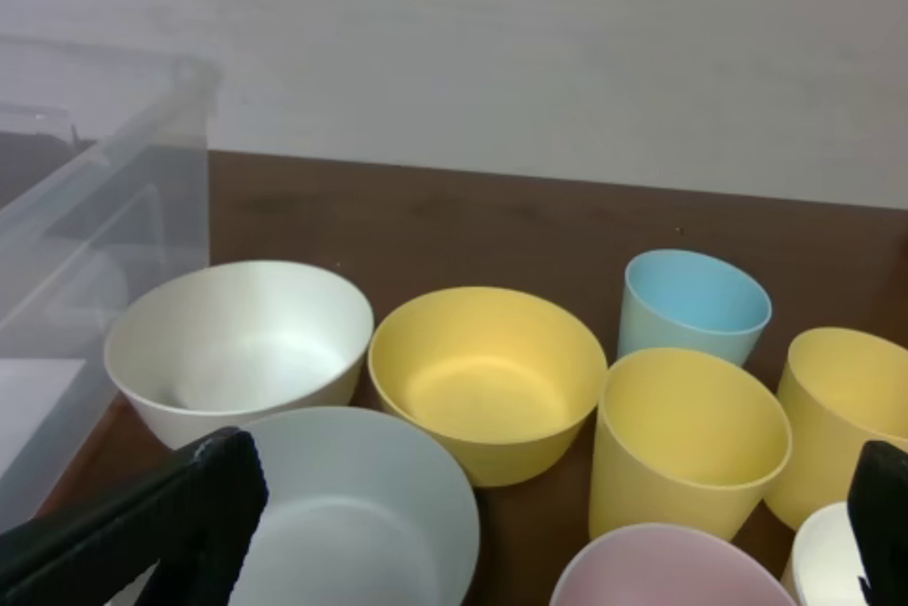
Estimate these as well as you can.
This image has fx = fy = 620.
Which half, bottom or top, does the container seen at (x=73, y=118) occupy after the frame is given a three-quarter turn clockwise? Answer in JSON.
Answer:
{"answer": "bottom"}
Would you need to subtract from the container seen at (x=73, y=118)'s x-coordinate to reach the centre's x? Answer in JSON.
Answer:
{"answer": "no"}
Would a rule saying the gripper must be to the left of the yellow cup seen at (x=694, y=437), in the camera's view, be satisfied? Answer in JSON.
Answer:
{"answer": "yes"}
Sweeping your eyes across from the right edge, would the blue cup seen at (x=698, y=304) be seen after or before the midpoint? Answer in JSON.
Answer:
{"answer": "before"}
